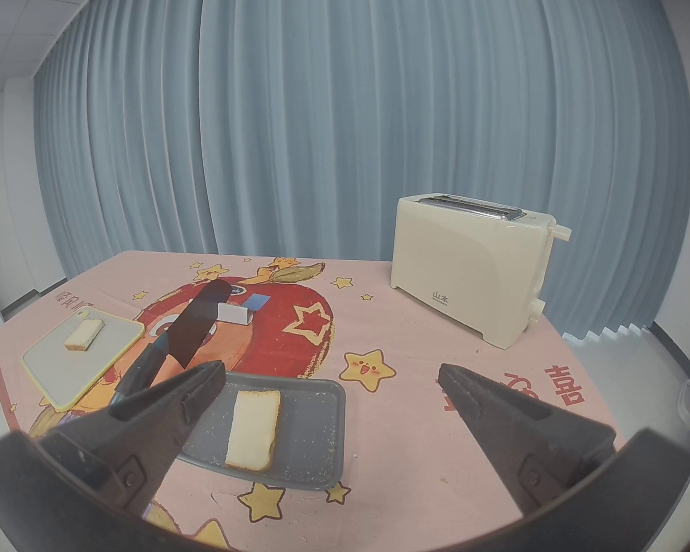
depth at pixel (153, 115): 31.5 in
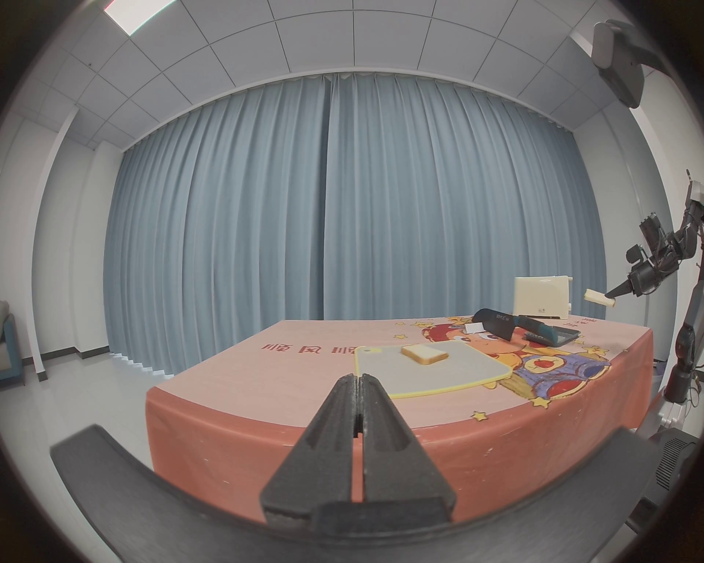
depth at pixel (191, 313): 48.5 in
